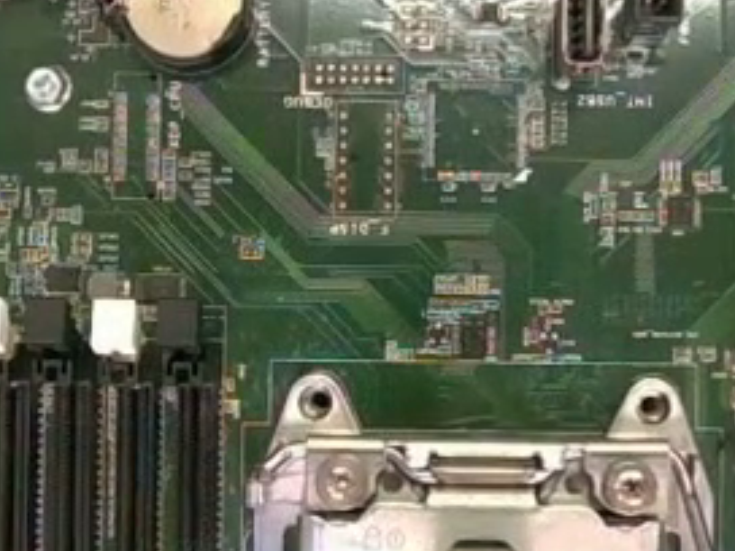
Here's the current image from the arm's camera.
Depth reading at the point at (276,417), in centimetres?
The point at (276,417) lies at roughly 18.0 cm from the camera.
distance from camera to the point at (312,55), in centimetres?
Looking through the camera, the point at (312,55) is about 18.2 cm away.
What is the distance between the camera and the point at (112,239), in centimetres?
The point at (112,239) lies at roughly 18.3 cm from the camera.
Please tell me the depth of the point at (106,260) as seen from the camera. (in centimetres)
The estimated depth of the point at (106,260) from the camera is 18.3 cm.
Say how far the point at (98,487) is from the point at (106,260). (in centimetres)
The segment joining the point at (98,487) and the point at (106,260) has a length of 3.8 cm.
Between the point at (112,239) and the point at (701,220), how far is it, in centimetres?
The estimated distance from the point at (112,239) to the point at (701,220) is 9.9 cm.
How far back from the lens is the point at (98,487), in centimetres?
From the lens, the point at (98,487) is about 17.9 cm away.
